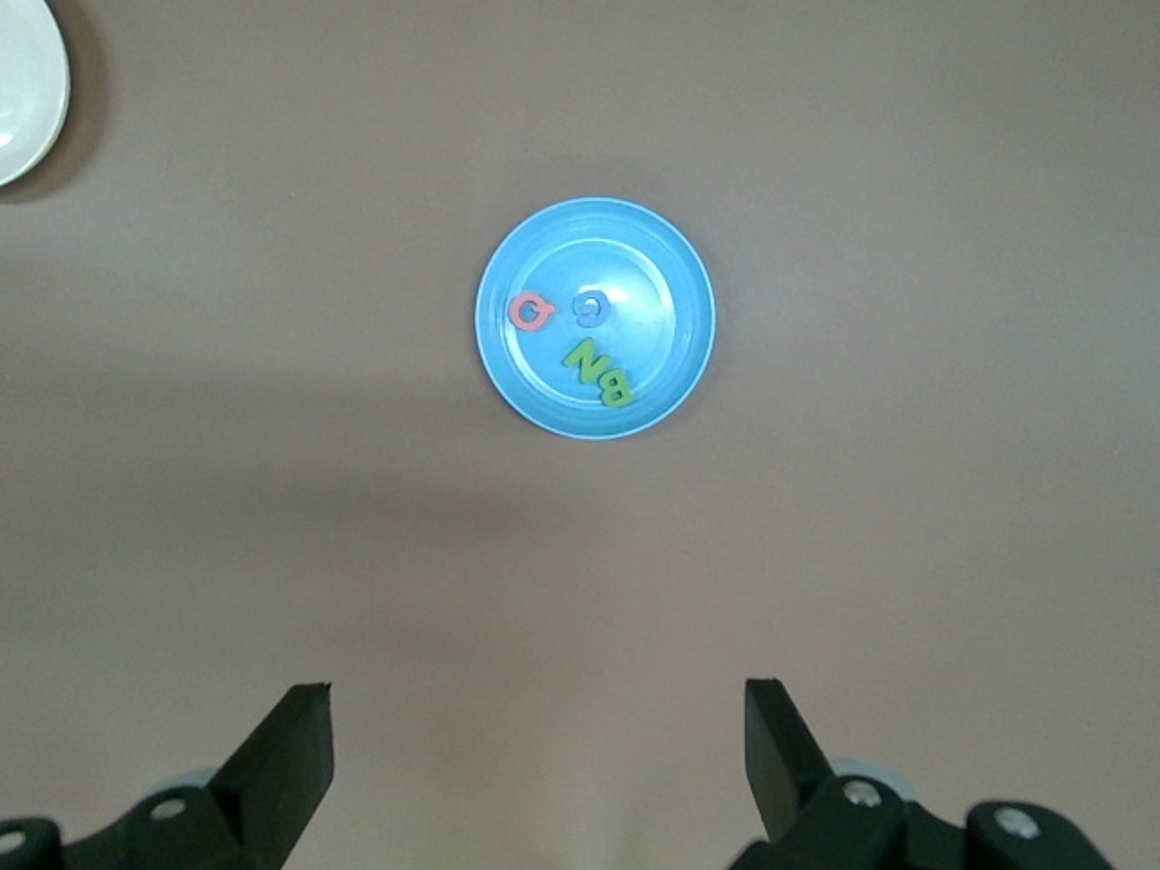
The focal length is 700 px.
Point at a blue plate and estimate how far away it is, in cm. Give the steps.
Pixel: (620, 245)
Opposite edges: (595, 198), (595, 439)
Size in the image = 439 - 198 = 241 px
Actual size ≈ 19.8 cm
Distance from the camera = focal length * actual size / size in the image = 700 * 19.8 / 241 = 57.5 cm
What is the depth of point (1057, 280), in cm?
59.5
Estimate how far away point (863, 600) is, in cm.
64.2
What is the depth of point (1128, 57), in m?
0.57
